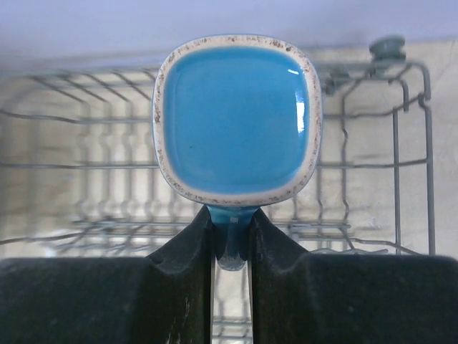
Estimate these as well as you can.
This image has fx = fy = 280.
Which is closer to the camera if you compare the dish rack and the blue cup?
The blue cup

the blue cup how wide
Around 4.8 cm

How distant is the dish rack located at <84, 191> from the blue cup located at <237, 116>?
Around 33.6 cm

